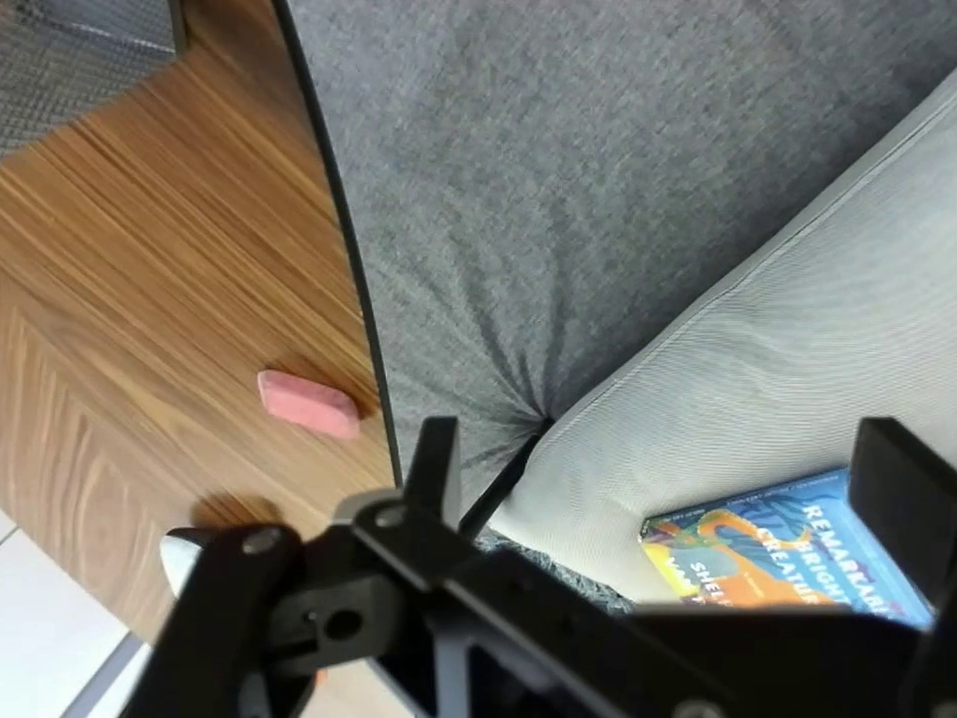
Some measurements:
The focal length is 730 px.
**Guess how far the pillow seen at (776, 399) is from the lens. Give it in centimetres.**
63.4

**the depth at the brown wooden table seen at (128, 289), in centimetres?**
34.9

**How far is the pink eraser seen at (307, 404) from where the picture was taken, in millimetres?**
341

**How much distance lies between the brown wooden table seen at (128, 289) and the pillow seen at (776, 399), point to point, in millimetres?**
503

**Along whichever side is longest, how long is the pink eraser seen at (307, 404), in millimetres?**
53

